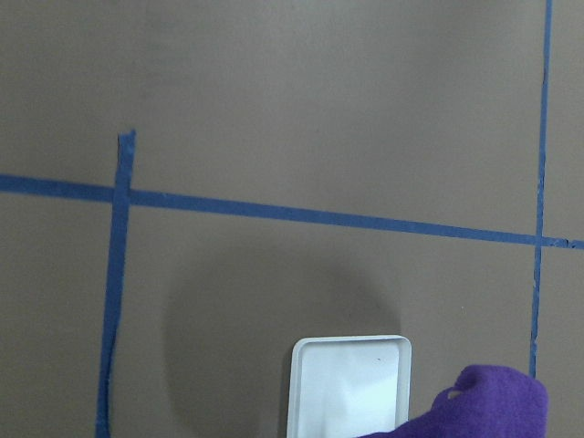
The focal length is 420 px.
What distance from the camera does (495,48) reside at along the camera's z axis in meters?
0.412

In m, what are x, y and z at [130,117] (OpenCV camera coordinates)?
(-0.103, -0.066, 0.269)

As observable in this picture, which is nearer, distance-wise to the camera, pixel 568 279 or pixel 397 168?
pixel 397 168

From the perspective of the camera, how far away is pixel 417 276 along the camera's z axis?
0.371 m

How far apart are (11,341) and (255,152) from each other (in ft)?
0.621

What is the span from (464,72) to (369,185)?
154mm

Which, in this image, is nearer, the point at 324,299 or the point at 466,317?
the point at 324,299

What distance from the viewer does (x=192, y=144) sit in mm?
286

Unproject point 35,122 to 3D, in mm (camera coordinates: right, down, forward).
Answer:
(-150, -57, 246)

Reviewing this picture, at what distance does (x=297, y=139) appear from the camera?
1.053ft

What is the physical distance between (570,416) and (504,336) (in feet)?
0.485

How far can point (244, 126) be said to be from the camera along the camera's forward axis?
302 millimetres

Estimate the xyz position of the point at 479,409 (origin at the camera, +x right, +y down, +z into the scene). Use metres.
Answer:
(0.097, 0.097, 0.219)

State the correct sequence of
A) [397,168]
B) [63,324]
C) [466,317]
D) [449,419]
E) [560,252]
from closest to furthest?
[449,419], [63,324], [397,168], [466,317], [560,252]

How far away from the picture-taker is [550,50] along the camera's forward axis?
0.449 meters

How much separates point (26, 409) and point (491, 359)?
0.385m

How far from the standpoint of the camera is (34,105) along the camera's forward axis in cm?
24.6

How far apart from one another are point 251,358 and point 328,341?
0.063 meters

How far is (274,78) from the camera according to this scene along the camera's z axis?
31.2cm

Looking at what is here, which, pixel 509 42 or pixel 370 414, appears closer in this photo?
pixel 370 414

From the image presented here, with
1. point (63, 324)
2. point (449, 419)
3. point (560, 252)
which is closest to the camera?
point (449, 419)

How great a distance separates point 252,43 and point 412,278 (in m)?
0.231

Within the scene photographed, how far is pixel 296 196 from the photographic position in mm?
320
